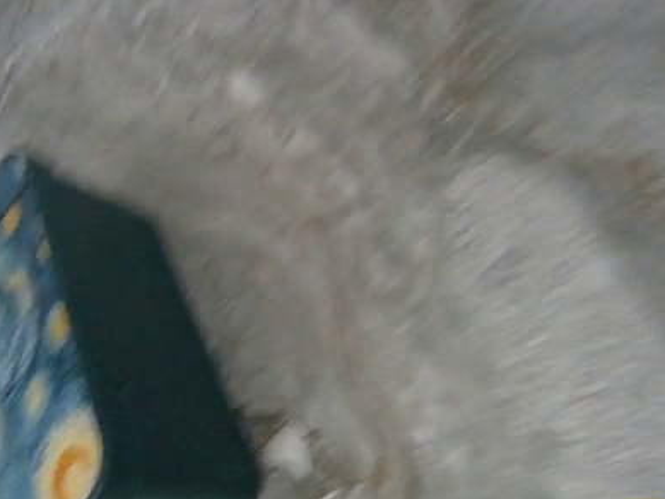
1. What's the camera's distance to the spot at pixel (x=29, y=475)? Use centimetres. Number only.
21.5
2. How far away does the spot at pixel (x=382, y=139) sit from the point where this was shot? Use centimetres. Number only.
27.4
3. Find the depth of the spot at pixel (x=7, y=229). Use centimetres. Number only.
27.3
4. If I'm looking through this camera, how far away is the spot at pixel (x=262, y=349)? Use centimetres. Number only.
27.4
5. Along the viewing direction, how far away is the spot at pixel (x=435, y=241)? Use centimetres. Number only.
24.4
6. Find the distance between the spot at pixel (x=170, y=286) and the camera. Use centimetres. Number only.
30.3
